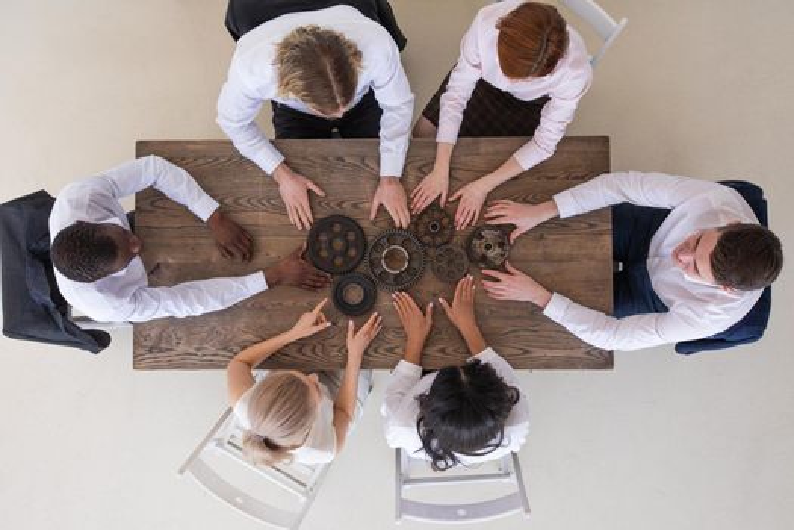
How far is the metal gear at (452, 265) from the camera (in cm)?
153.3
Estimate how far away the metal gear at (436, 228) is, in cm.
155.4
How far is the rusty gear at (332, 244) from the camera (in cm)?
155.1
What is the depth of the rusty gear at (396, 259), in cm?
154.4
